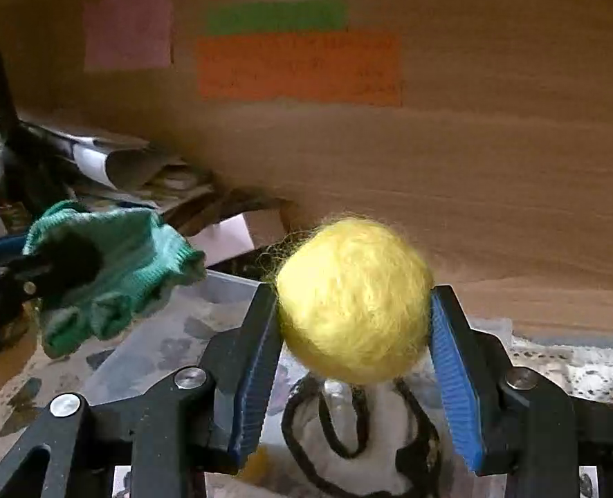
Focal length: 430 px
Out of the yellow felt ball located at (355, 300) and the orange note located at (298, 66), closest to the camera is the yellow felt ball.
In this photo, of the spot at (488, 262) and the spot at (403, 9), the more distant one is the spot at (488, 262).
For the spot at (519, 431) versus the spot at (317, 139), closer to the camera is the spot at (519, 431).
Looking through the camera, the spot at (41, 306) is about 153 mm away.
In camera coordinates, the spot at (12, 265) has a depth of 143 mm.
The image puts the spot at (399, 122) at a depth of 344 mm.
